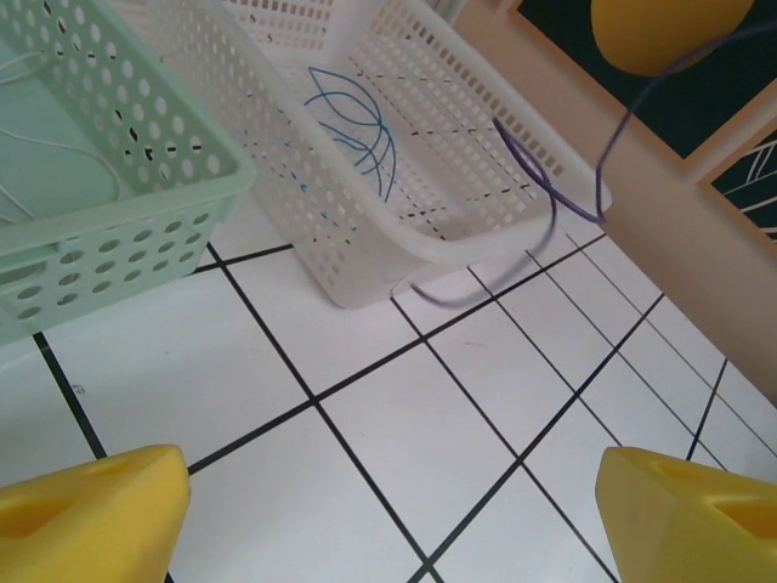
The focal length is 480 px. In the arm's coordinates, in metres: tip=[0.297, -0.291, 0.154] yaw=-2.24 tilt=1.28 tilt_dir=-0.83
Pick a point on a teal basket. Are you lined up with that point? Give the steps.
Teal basket: pixel (98, 94)
Where the gripper would land if it went straight down: below the image
Gap right in the image ≈ -0.136 m
Gap up in the image ≈ 0.228 m
Image right, in the arm's axes = (cos(yaw), sin(yaw)) = (cos(-2.24), sin(-2.24)) = (-0.620, -0.784)
Image up, in the arm's axes = (-sin(yaw), cos(yaw)) = (0.784, -0.620)
Move = gap right × image right + gap up × image up = -0.136 × (-0.620, -0.784) + 0.228 × (0.784, -0.620) = (0.263, -0.035) m
New position = tip + move = (0.297, -0.291) + (0.263, -0.035) = (0.560, -0.326) m
Distance to move = √(0.263² + (-0.035)²) = 0.265 m
Lined up (within 0.02 m)? 0.265 ≥ 0.02, so no
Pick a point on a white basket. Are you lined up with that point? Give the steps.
White basket: pixel (463, 207)
Where the gripper would land if it went straight down: below the image
Gap right in the image ≈ 0.144 m
Gap up in the image ≈ 0.337 m
Image right, in the arm's axes = (cos(yaw), sin(yaw)) = (cos(-2.24), sin(-2.24)) = (-0.620, -0.784)
Image up, in the arm's axes = (-sin(yaw), cos(yaw)) = (0.784, -0.620)
Move = gap right × image right + gap up × image up = 0.144 × (-0.620, -0.784) + 0.337 × (0.784, -0.620) = (0.175, -0.322) m
New position = tip + move = (0.297, -0.291) + (0.175, -0.322) = (0.472, -0.613) m
Distance to move = √(0.175² + (-0.322)²) = 0.366 m
Lined up (within 0.02 m)? 0.366 ≥ 0.02, so no
